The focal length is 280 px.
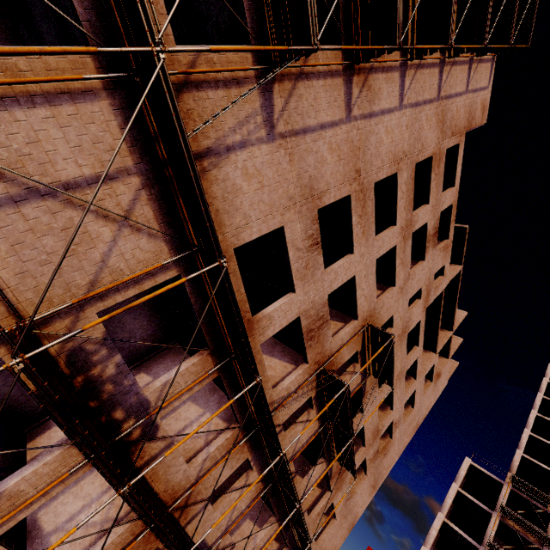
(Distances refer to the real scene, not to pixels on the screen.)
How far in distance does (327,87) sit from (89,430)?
12.0 meters

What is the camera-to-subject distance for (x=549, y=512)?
2939 centimetres

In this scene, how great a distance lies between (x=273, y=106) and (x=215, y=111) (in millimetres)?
2053

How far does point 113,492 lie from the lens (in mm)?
9945

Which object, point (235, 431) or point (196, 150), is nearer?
point (196, 150)

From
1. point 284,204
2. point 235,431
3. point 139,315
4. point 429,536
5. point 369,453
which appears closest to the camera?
point 284,204

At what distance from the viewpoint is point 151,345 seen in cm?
1609

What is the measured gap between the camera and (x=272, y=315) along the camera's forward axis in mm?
10547

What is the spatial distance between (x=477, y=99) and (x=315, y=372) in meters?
20.5

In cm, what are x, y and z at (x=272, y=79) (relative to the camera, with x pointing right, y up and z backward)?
(-6, 575, -809)

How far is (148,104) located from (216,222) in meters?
3.17

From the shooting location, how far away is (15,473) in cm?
650

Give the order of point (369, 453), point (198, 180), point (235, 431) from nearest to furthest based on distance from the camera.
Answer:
point (198, 180)
point (235, 431)
point (369, 453)

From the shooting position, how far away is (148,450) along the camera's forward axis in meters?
8.42

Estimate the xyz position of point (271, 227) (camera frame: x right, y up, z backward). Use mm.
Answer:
(-132, 1633, -9414)

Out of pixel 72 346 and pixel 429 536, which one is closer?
pixel 72 346

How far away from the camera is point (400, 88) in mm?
12320

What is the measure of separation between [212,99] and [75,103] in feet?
10.2

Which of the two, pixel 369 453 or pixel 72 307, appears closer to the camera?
pixel 72 307

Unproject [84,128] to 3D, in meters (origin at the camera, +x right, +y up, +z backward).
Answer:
(-3.88, 2.98, -5.60)

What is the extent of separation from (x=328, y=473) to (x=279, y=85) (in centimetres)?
2061

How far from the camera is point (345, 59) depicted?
9.77 m

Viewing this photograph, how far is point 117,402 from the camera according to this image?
7434 mm
